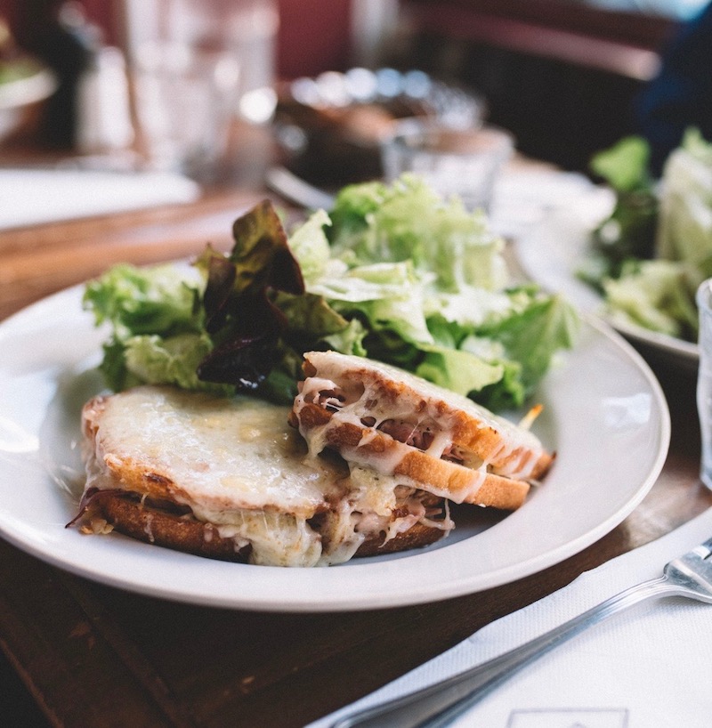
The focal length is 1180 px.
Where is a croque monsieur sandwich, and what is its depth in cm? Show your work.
Location: (300, 469)
Edge pixels: (86, 473), (549, 455)
Size in the image = √((549 - 86)² + (473 - 455)²) = 463 px
True size ≈ 17.8 cm
Distance = focal length × true size / size in the image = 1180 × 17.8 / 463 = 45.4 cm
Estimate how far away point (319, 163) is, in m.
0.926
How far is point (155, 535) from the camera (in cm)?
43.3
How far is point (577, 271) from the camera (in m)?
0.723
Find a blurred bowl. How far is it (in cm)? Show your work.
Location: (360, 119)
Edge pixels: (277, 139), (473, 93)
Size in the image = √((473 - 277)² + (139 - 93)²) = 201 px
True size ≈ 16.4 cm
Distance = focal length × true size / size in the image = 1180 × 16.4 / 201 = 96.3 cm
